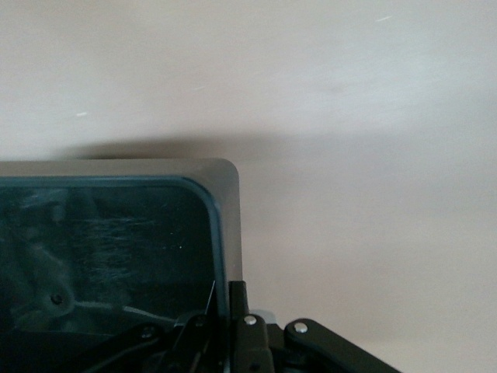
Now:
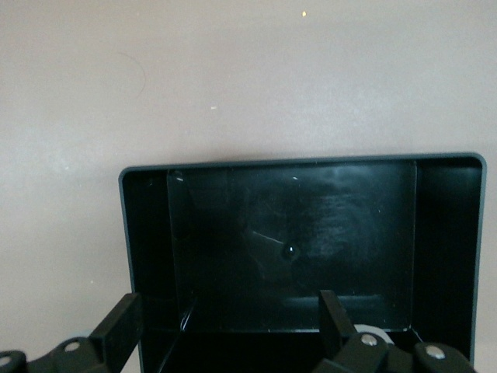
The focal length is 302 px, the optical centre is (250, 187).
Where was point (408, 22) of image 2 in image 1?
out of view
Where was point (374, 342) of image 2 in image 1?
on the gripper
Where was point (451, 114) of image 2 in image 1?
out of view
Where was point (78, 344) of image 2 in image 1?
on the gripper
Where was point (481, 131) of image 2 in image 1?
out of view
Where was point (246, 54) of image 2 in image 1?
out of view
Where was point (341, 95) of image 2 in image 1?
out of view
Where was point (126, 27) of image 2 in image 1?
out of view
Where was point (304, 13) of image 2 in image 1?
out of view
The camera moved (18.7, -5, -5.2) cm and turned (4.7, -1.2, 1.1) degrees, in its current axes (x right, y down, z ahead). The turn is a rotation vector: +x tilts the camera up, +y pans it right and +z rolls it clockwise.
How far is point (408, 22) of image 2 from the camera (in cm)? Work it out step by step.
Same point in image 1: out of view, so can't triangulate
Estimated depth ≈ 33.2 cm
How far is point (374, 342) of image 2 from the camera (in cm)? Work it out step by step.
Same point in image 1: it moves with the camera, so can't triangulate
Estimated depth ≈ 10.1 cm
